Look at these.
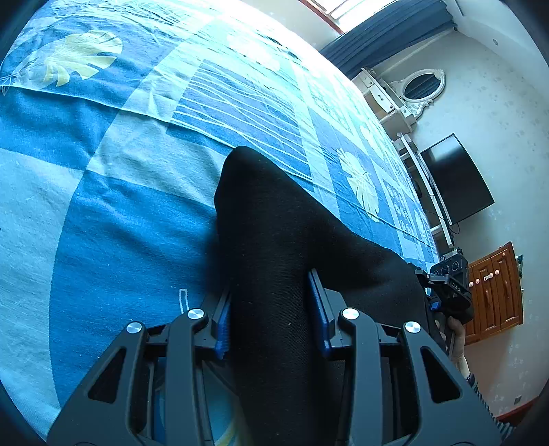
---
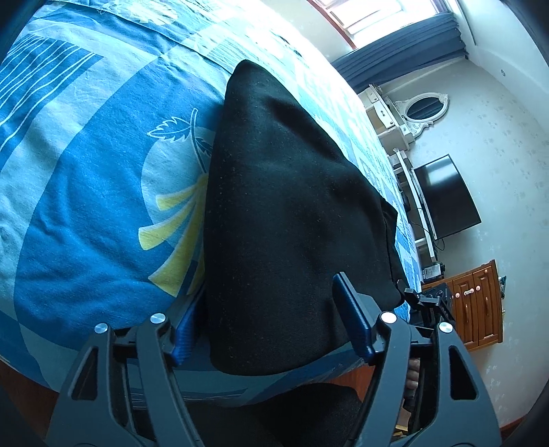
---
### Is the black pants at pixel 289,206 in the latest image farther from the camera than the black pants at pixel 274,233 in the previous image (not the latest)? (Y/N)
Y

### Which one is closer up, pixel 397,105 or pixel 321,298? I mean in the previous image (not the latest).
pixel 321,298

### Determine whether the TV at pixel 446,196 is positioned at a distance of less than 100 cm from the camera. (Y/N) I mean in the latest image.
N

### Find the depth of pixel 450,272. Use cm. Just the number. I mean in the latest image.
147.4

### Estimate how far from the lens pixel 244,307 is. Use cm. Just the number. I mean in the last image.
8.6

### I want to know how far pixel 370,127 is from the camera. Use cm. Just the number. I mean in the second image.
113.8

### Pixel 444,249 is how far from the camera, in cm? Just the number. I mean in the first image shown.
142.2

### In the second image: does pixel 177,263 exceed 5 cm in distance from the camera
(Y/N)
Y

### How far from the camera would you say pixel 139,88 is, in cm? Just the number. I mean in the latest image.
11.7

